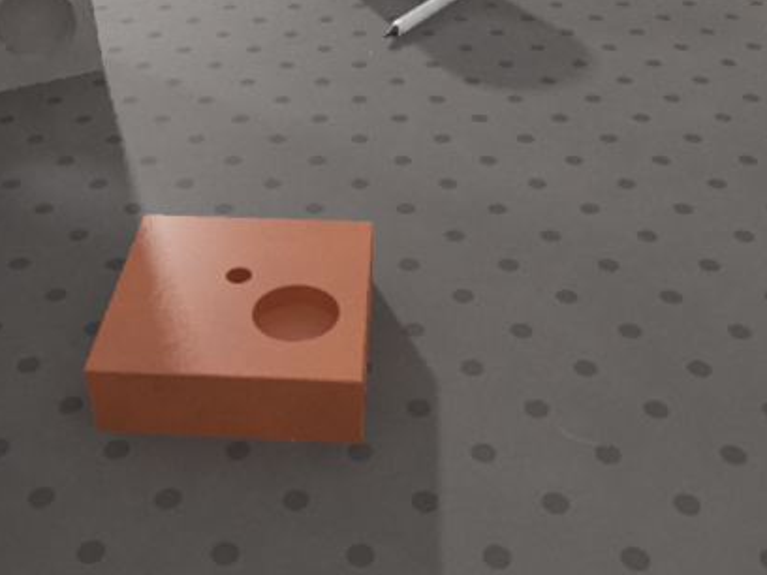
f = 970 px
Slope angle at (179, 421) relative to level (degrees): 90°
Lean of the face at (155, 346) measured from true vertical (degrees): 90°
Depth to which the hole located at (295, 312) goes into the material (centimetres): 0.8 cm
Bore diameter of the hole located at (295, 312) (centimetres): 2.8 cm
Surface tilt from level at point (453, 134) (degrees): 0°
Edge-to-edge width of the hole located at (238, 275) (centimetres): 0.9 cm
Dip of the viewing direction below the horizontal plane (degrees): 39°
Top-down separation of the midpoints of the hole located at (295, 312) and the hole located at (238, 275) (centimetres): 2.7 cm
